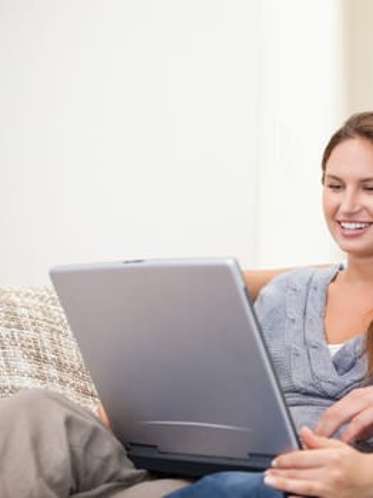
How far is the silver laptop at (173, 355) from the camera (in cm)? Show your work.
Edge pixels: (131, 260), (207, 474)
True span ≈ 27.8 cm
Apparent span = sqrt((207 - 131)^2 + (474 - 260)^2) = 227 px
Focal length ≈ 1910 px
Distance = focal length * true span / apparent span = 1910 * 27.8 / 227 = 233.9 cm
